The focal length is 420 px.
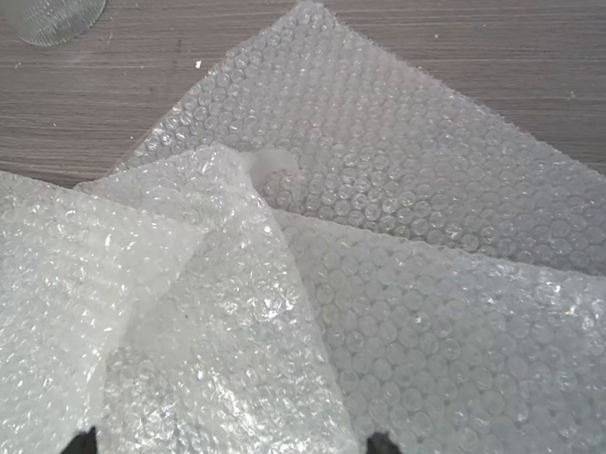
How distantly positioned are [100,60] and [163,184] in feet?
0.43

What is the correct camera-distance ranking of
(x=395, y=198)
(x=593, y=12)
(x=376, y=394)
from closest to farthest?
1. (x=376, y=394)
2. (x=395, y=198)
3. (x=593, y=12)

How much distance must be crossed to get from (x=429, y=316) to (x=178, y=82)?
0.745 ft

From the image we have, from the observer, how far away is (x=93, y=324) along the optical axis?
231mm

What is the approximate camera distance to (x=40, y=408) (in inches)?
8.69

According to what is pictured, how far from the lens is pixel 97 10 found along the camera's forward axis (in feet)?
1.09

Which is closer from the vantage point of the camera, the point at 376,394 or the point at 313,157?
the point at 376,394

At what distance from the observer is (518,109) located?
0.945 feet

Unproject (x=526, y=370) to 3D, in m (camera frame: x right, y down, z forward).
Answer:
(0.106, 0.065, 0.227)

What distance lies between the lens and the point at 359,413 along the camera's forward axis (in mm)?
219

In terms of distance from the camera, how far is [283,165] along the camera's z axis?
0.891 feet

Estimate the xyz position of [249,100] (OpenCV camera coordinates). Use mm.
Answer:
(-39, -83, 290)

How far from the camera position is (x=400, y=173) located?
268 mm

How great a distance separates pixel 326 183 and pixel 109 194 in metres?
0.14

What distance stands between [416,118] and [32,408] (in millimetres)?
283

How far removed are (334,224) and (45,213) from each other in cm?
18.5

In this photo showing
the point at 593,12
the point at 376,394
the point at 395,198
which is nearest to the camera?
the point at 376,394

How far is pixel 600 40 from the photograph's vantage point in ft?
1.00

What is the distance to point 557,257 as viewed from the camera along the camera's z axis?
0.25 meters

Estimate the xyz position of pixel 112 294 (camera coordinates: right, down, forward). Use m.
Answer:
(-0.114, 0.037, 0.235)

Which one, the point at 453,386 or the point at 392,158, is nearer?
the point at 453,386

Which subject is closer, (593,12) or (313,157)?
(313,157)

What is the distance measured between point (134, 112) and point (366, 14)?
187mm
